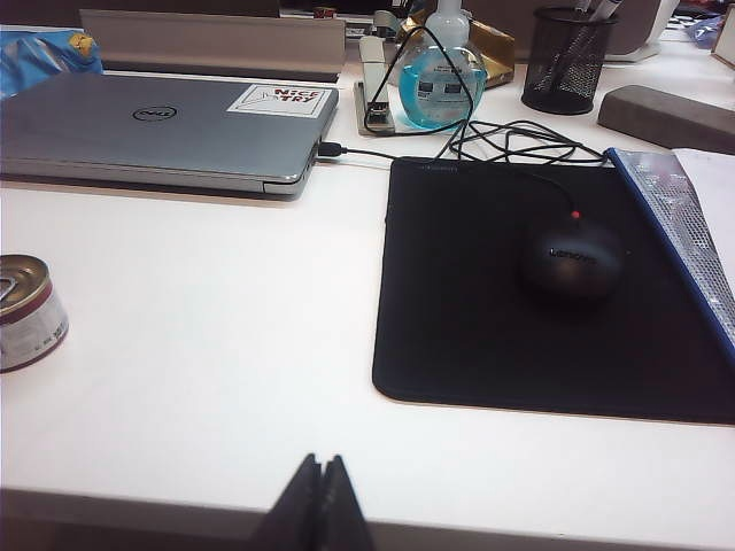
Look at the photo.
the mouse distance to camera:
32cm
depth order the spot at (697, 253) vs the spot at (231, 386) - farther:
The spot at (697, 253)
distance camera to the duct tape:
No duct tape in view
